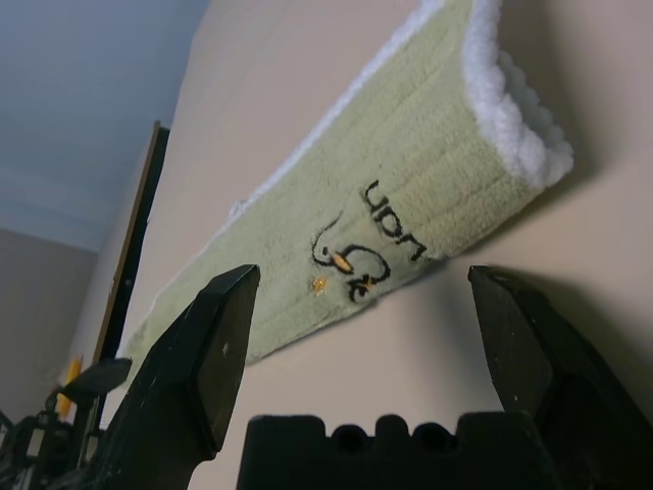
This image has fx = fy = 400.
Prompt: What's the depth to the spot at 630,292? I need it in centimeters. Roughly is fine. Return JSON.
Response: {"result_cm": 10}

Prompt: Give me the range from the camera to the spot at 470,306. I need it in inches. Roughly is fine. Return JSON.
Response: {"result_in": 6}

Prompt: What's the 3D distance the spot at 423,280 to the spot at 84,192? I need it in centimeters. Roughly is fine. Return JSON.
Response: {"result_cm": 232}

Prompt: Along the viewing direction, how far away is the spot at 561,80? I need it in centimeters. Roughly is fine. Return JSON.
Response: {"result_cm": 14}

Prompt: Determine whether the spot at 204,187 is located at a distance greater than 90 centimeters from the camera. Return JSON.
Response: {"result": false}

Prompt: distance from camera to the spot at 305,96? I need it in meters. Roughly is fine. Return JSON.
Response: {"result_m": 0.33}

